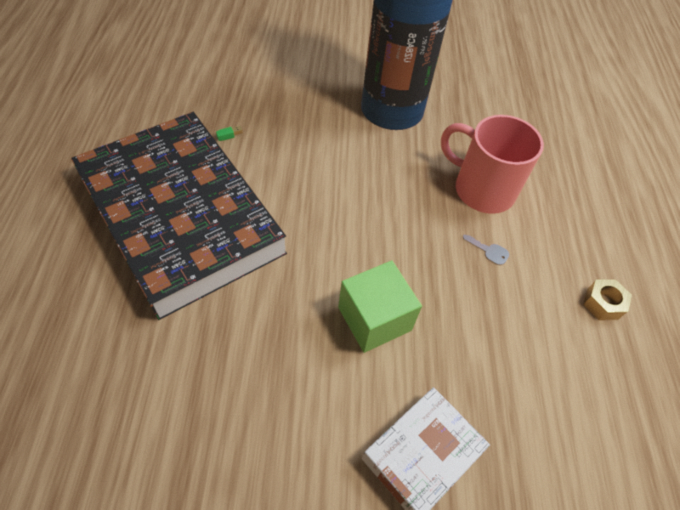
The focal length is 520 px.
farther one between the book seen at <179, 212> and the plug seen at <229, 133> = plug
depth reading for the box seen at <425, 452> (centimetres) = 44.5
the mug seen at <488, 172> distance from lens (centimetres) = 57.7
